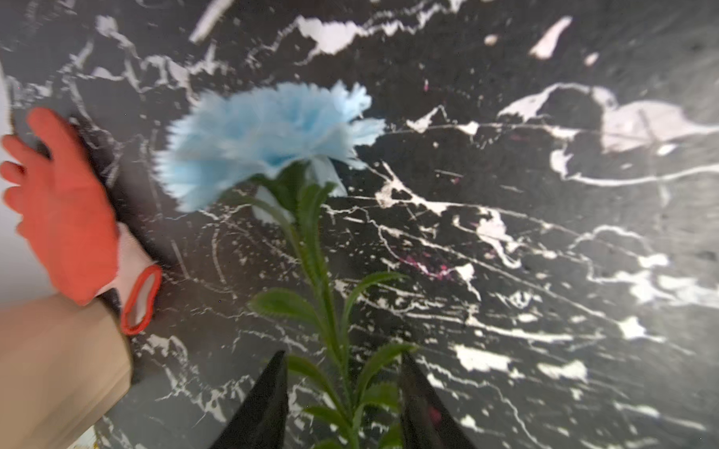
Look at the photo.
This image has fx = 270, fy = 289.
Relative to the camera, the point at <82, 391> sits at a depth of eight inches.
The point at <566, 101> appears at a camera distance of three inches.
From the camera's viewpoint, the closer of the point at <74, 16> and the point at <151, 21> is the point at <151, 21>.
